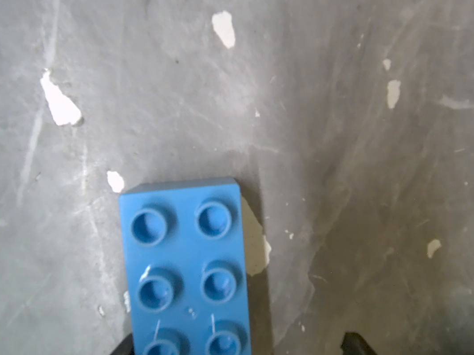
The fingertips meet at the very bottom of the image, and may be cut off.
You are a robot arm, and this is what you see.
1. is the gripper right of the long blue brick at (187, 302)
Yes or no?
yes
